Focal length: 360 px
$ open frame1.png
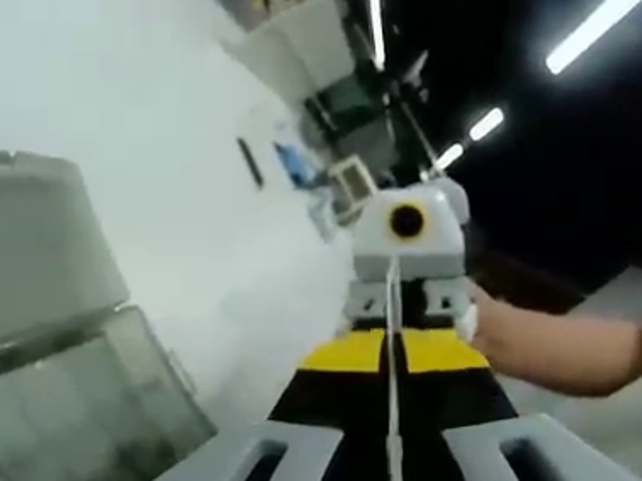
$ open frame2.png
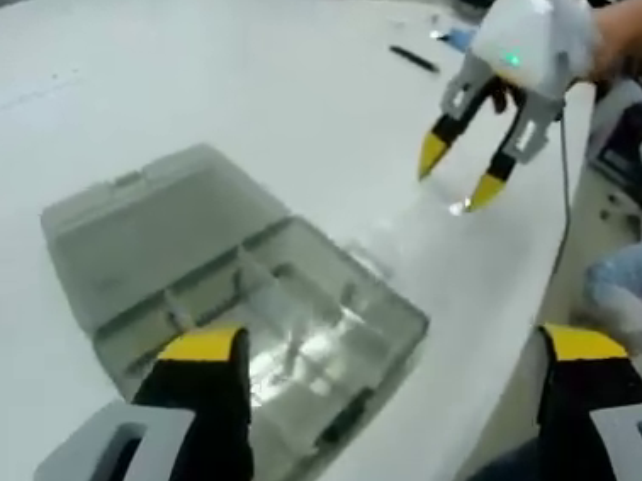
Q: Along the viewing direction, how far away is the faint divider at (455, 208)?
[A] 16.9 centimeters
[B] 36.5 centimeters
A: [B] 36.5 centimeters
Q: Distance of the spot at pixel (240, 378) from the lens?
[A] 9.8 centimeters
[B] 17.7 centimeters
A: [A] 9.8 centimeters
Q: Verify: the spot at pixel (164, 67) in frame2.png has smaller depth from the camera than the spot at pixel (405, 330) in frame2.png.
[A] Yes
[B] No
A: [B] No
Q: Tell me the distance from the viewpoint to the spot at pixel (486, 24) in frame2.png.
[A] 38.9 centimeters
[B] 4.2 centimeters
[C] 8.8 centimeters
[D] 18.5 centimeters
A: [D] 18.5 centimeters
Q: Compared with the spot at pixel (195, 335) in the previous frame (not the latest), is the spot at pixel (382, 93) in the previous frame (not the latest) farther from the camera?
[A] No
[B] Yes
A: [B] Yes
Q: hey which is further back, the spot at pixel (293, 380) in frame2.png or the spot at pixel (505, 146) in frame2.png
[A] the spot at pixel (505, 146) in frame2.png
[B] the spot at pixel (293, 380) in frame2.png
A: [A] the spot at pixel (505, 146) in frame2.png
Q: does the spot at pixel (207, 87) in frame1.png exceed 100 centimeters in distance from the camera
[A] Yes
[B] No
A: [B] No
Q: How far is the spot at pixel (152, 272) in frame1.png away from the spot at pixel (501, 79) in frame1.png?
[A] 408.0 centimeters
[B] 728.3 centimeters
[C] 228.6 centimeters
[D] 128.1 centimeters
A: [A] 408.0 centimeters
